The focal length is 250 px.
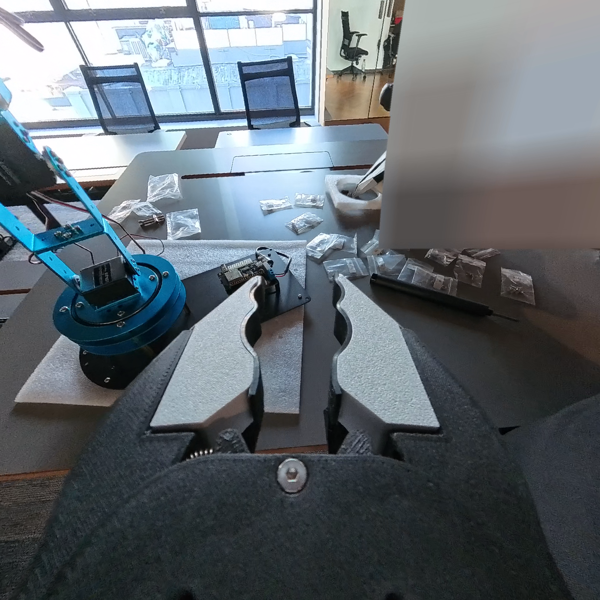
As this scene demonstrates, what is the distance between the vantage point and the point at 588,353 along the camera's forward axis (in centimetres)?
29.9

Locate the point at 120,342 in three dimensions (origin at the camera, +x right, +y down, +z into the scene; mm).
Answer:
(-176, 42, 248)

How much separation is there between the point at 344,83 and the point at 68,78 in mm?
2978

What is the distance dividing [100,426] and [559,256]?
1.929 ft

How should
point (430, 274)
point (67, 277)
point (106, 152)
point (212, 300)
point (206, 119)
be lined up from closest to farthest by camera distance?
point (67, 277) → point (212, 300) → point (430, 274) → point (106, 152) → point (206, 119)

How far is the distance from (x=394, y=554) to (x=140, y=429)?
60 mm

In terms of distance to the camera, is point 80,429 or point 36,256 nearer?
point 36,256

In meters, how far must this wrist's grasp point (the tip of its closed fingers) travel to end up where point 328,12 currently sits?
3.089

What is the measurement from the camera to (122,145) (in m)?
1.740

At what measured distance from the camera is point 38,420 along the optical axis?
266 mm

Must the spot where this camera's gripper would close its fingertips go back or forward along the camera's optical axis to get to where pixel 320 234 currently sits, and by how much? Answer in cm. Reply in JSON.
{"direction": "forward", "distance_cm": 29.8}

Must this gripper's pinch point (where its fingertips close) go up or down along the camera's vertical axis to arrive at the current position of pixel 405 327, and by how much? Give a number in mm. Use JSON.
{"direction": "down", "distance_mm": 50}

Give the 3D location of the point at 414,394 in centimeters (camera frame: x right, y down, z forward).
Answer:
(3.2, 2.6, 7.0)

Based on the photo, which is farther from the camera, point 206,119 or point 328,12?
point 206,119

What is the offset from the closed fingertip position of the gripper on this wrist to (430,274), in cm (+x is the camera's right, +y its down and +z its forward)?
(19.9, -2.5, 23.1)

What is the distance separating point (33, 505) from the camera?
103.7 centimetres

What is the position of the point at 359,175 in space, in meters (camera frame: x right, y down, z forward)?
(0.141, -0.294, 0.593)

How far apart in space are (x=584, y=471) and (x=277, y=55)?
382.3 centimetres

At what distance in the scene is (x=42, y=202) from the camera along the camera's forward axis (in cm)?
155.8

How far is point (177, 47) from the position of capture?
8.629ft

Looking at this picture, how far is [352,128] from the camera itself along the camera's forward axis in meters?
1.890

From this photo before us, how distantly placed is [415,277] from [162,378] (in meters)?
0.378

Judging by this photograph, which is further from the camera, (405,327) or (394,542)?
(405,327)

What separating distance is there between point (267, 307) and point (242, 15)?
360.6cm

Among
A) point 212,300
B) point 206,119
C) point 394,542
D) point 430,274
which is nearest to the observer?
point 394,542

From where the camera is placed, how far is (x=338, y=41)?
2.238 meters

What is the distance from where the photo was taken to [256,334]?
109 mm
